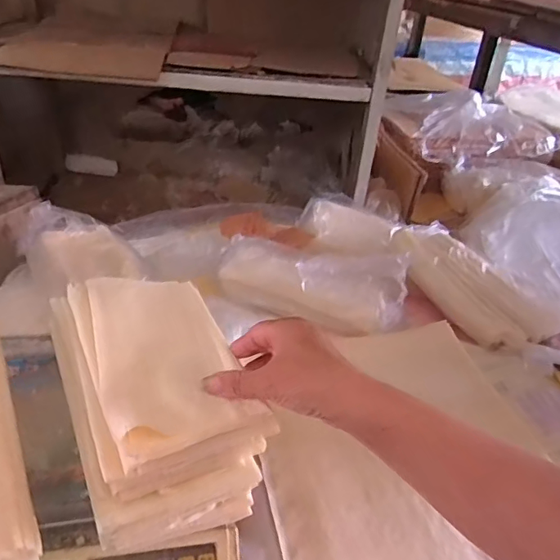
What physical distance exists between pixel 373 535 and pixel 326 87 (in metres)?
0.706

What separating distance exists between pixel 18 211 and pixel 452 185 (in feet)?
3.163

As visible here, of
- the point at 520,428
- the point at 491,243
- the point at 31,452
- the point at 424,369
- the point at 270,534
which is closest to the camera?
the point at 31,452

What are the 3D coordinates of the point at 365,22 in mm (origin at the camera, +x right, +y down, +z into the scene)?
(187, -564, 1110)

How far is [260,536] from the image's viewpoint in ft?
1.594

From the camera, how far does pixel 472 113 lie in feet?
4.278

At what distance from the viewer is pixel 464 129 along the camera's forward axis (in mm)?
1242

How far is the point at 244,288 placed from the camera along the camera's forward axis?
750mm

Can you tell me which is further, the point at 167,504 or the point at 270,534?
the point at 270,534

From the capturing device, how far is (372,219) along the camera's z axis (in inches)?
36.67

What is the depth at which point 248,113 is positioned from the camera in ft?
4.113

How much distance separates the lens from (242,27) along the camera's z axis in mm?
1164

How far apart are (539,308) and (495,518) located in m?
0.549

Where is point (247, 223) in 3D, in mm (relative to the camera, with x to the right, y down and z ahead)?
(-64, -109, 971)

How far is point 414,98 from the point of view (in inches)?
54.81

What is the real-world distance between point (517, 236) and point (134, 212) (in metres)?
0.821

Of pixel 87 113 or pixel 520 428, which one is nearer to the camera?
pixel 520 428

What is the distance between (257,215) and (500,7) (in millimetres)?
520

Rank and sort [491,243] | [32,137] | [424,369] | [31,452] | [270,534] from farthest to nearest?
[32,137] → [491,243] → [424,369] → [270,534] → [31,452]

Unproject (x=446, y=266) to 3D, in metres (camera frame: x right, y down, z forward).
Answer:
(0.272, -0.022, 0.813)

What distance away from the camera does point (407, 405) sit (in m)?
0.319

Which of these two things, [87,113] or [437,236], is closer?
[437,236]

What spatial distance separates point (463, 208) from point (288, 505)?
0.910 meters
